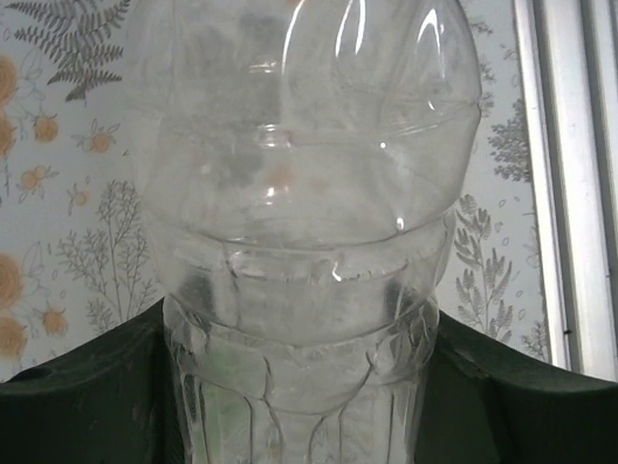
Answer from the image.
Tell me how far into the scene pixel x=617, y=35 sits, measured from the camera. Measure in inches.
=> Approx. 12 in
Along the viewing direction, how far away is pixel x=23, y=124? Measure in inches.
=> Approx. 13 in
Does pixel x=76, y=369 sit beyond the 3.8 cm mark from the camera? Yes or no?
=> Yes
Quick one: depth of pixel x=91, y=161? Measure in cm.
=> Approx. 32 cm
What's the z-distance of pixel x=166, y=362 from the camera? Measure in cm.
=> Approx. 10 cm
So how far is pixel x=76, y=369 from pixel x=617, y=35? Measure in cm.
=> Approx. 36 cm
